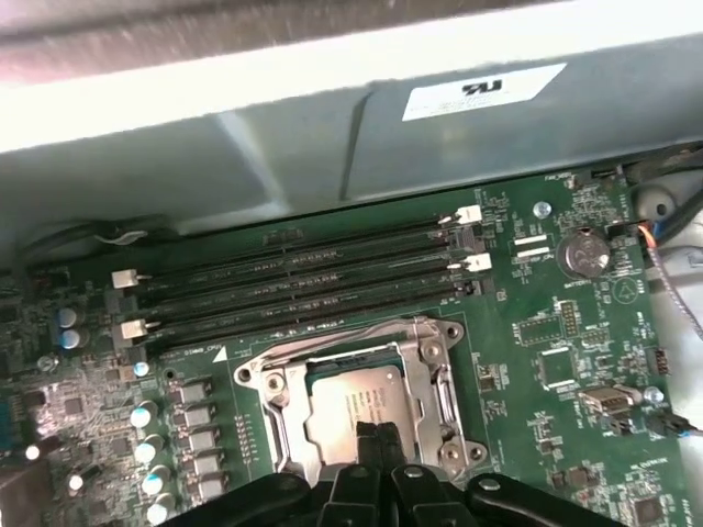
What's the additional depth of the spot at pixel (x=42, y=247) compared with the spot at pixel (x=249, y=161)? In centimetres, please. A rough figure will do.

3 centimetres

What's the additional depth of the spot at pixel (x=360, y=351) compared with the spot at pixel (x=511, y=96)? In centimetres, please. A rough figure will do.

9 centimetres

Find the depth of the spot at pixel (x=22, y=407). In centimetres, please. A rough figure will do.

18 centimetres

